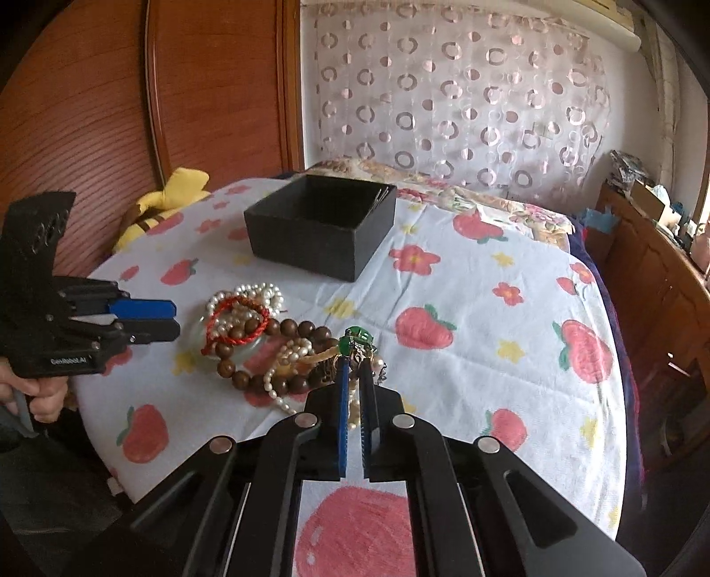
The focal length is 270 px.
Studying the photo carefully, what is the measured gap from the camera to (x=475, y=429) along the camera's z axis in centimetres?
15.2

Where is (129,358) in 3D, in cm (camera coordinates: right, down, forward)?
(-20.7, 5.5, 18.6)

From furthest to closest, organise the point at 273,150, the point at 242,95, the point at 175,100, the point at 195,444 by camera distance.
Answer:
the point at 273,150, the point at 242,95, the point at 175,100, the point at 195,444

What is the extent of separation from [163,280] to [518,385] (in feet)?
1.229

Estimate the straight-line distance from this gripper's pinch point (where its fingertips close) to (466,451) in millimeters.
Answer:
69

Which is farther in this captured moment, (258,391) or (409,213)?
(409,213)

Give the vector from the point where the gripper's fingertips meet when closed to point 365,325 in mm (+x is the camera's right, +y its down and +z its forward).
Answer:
(9, -15, 92)

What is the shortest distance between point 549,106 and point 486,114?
49.9 centimetres

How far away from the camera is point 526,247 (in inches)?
12.64

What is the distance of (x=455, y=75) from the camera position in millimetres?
1336

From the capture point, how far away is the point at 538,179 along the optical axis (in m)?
1.529

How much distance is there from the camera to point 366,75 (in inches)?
62.00

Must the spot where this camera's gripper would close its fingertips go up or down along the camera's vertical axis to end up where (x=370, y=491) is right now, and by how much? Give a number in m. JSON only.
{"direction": "down", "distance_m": 0.072}

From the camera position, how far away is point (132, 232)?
20.84 inches

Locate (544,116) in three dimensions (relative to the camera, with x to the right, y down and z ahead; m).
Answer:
(1.323, -1.270, 1.222)

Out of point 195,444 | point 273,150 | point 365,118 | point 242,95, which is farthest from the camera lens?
point 365,118

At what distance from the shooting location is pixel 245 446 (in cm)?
7.1

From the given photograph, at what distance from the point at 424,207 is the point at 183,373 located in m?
0.380

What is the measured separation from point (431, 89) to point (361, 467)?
2171 mm

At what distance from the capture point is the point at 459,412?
163 millimetres

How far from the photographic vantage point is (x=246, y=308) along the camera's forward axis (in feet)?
0.700

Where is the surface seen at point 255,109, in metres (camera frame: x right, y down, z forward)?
(-0.451, -0.872, 0.974)

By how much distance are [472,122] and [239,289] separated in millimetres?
2043

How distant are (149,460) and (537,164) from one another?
2.275 metres

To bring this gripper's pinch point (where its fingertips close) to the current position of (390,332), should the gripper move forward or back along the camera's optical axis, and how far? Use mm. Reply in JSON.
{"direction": "forward", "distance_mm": 87}

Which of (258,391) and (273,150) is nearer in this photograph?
(258,391)

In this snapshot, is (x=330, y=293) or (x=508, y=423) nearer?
(x=508, y=423)
